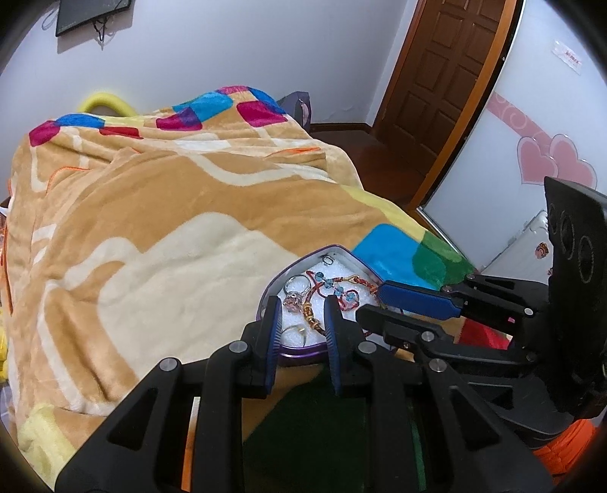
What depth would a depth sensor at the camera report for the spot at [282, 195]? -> Approximately 261 mm
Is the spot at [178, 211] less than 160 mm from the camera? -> No
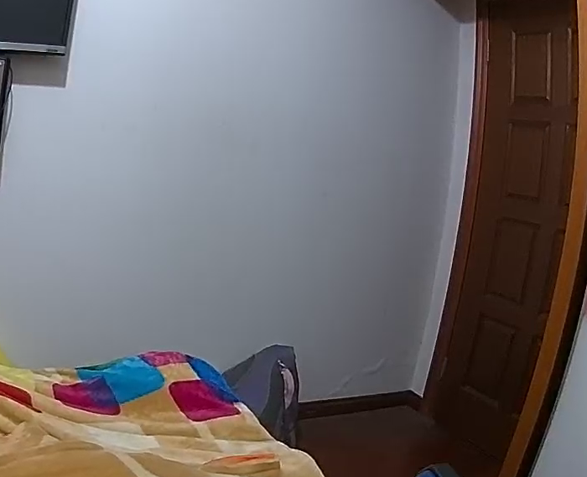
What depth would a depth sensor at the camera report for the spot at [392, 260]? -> Approximately 2218 mm
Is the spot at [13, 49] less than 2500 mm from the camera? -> Yes
